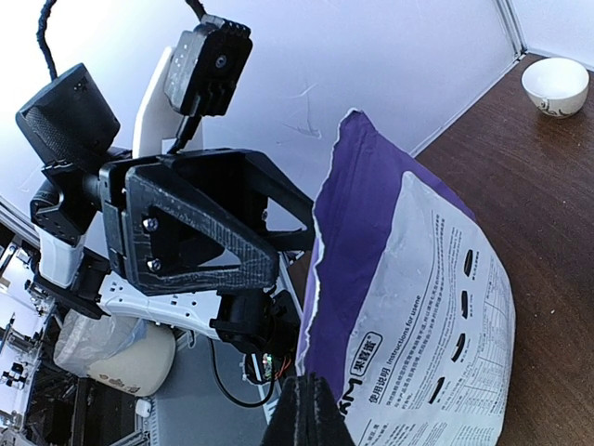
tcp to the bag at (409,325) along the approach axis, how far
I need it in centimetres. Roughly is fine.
The bag at (409,325) is 5 centimetres ahead.

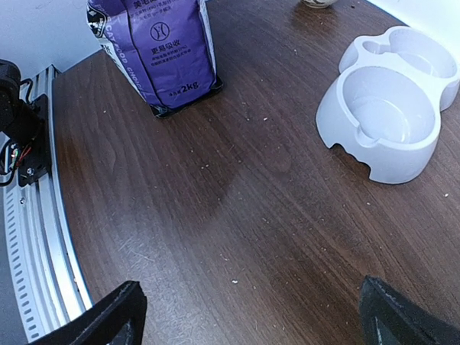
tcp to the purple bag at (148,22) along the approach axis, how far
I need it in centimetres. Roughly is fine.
The purple bag at (148,22) is 21 centimetres ahead.

